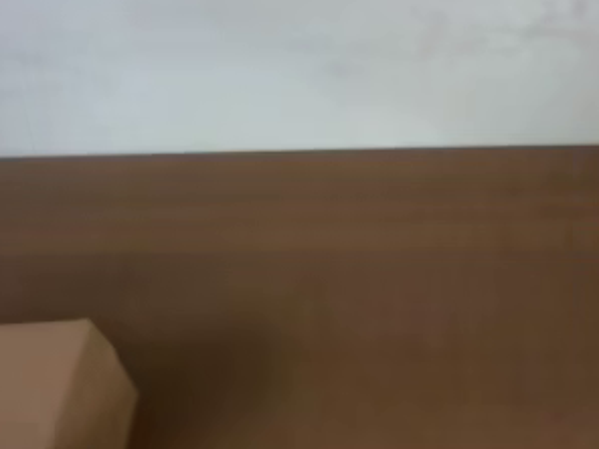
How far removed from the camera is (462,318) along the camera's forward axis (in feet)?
1.788

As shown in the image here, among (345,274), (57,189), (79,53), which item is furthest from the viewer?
(57,189)

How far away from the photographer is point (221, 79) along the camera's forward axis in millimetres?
691

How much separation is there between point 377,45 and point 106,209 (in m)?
0.323

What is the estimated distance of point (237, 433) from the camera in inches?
19.86

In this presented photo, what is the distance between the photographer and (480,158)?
68.7 cm

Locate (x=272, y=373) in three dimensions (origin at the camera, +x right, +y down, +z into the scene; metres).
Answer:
(-0.020, 0.121, 0.538)

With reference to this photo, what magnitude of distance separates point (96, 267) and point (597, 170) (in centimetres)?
50.8

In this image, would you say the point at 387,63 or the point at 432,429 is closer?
the point at 432,429

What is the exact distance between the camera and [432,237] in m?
0.616

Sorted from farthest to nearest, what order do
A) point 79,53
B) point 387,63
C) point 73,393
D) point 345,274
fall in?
point 79,53 > point 387,63 > point 345,274 > point 73,393

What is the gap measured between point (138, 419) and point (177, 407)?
0.030 m

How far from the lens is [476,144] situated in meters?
0.705

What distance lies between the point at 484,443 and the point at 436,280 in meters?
0.162

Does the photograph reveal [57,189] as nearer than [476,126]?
No

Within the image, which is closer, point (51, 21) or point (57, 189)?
point (51, 21)

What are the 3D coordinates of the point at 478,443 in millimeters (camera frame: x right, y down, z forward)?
(132, 162, 464)

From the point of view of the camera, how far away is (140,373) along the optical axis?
0.560 m

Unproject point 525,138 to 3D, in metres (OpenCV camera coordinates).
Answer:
(0.245, -0.094, 0.690)

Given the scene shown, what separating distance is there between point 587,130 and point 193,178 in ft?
1.396

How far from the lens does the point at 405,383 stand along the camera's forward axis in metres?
0.511

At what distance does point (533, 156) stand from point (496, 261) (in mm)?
159

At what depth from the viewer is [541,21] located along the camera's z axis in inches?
23.38
